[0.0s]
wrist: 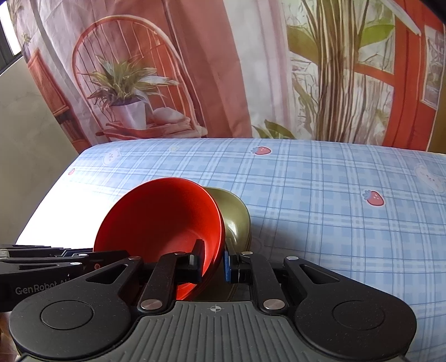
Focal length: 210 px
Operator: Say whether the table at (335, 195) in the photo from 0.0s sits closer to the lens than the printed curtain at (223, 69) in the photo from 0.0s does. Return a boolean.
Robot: true
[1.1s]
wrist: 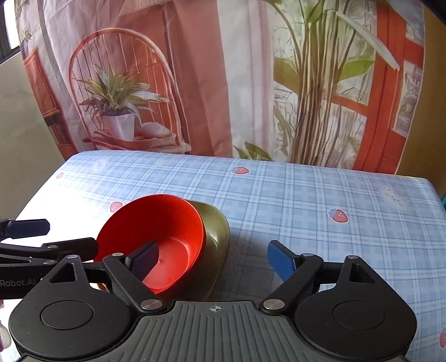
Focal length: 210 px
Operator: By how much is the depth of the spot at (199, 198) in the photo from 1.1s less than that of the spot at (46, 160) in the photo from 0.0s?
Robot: 48.9 centimeters
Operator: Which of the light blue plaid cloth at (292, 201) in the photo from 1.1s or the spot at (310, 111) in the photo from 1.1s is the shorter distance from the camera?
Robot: the light blue plaid cloth at (292, 201) in the photo from 1.1s
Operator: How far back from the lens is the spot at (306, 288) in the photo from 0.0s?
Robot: ~6.2 centimeters
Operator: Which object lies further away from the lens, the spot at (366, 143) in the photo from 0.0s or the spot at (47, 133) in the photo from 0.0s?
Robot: the spot at (47, 133) in the photo from 0.0s
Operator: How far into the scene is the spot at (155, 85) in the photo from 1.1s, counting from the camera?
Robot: ~43.0 centimeters
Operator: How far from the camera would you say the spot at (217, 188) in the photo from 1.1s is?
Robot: ~34.4 centimeters
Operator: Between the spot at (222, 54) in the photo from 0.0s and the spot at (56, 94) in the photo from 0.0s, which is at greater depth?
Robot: the spot at (56, 94) in the photo from 0.0s
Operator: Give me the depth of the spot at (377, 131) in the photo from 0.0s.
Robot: ~29.9 centimeters
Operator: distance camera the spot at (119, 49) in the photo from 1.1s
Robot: ~37.1 centimeters
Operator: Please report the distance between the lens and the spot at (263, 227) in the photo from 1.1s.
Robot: ~27.8 centimeters
